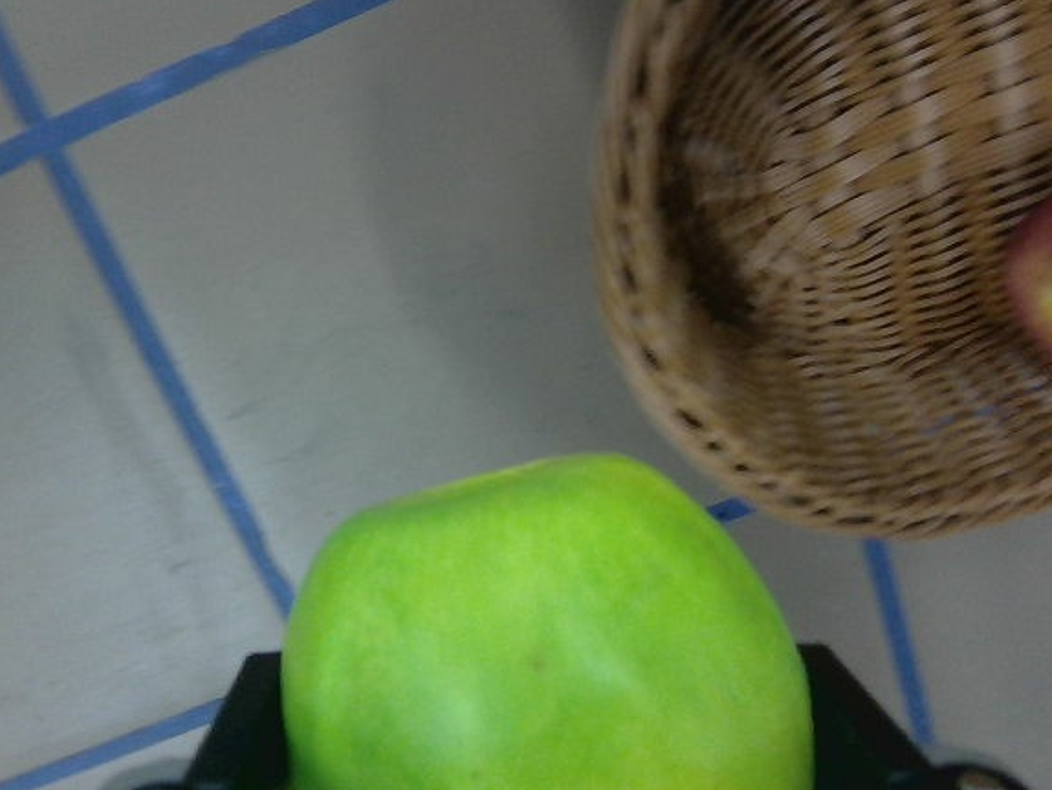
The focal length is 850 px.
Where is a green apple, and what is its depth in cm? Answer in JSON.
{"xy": [545, 631], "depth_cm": 13.7}
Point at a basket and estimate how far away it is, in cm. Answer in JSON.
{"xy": [825, 136], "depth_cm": 29.5}
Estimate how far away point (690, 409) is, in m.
0.262
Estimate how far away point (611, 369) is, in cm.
32.9
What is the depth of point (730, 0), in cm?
28.0
